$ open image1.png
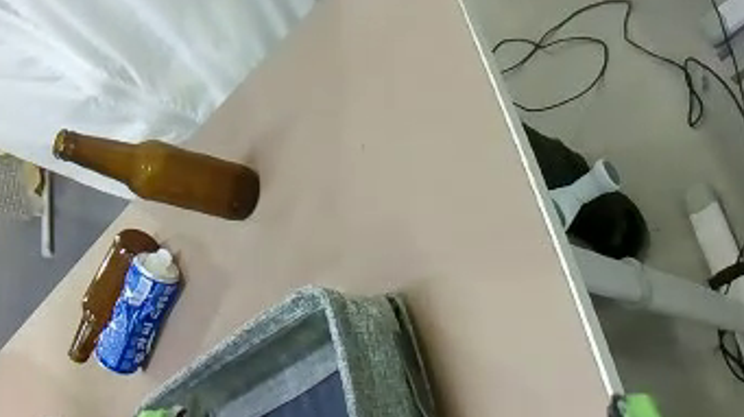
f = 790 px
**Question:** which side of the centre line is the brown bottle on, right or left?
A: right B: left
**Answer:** B: left

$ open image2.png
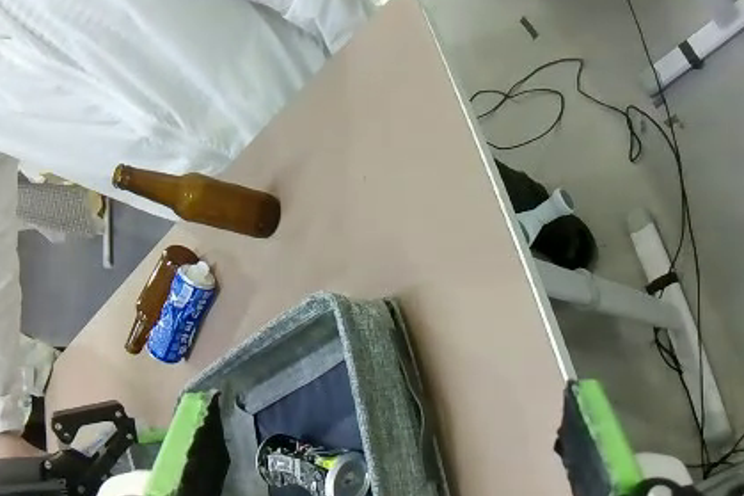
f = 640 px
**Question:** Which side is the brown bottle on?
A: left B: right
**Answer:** A: left

